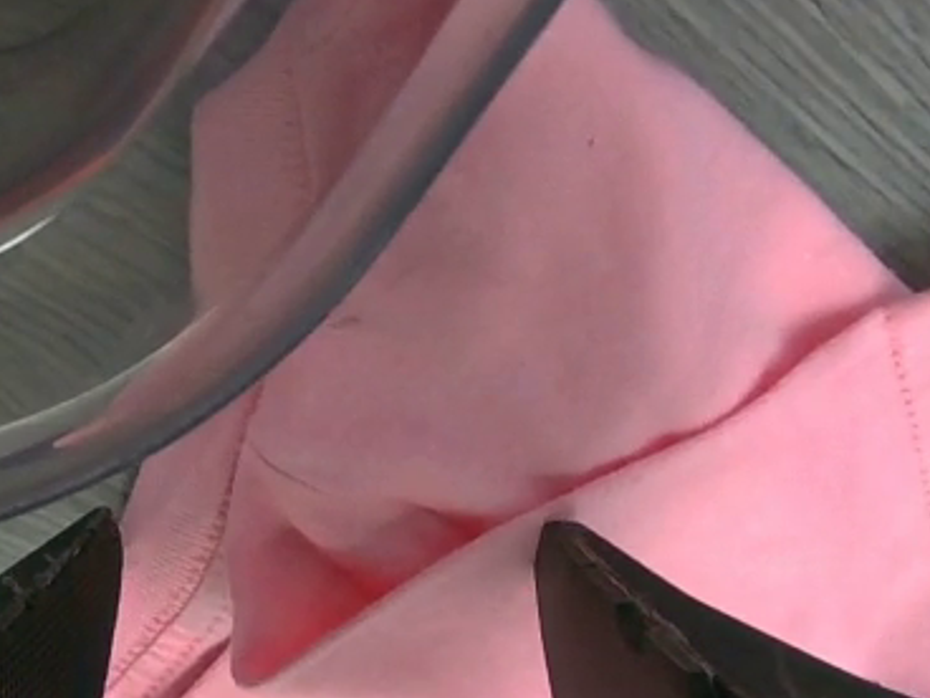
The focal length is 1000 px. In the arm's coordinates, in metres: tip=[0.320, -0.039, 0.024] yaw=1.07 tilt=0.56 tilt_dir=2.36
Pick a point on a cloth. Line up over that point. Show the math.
Cloth: pixel (622, 332)
Where the gripper would land: (336, 541)
Gap right in the picture: about 0.039 m
Gap up in the picture: about 0.033 m
Picture right, in the arm's axes = (cos(yaw), sin(yaw)) = (cos(1.07), sin(1.07)) = (0.480, 0.877)
Picture up, in the arm's axes = (-sin(yaw), cos(yaw)) = (-0.877, 0.480)
Move = gap right * picture right + gap up * picture up = 0.039 * (0.480, 0.877) + 0.033 * (-0.877, 0.480) = (-0.010, 0.050) m
Target = tip + move = (0.320, -0.039) + (-0.010, 0.050) = (0.310, 0.011) m
Distance to move = sqrt((-0.010)^2 + 0.050^2) = 0.051 m
Lined up before the move (within 0.02 m)? 0.051 >= 0.02, so no
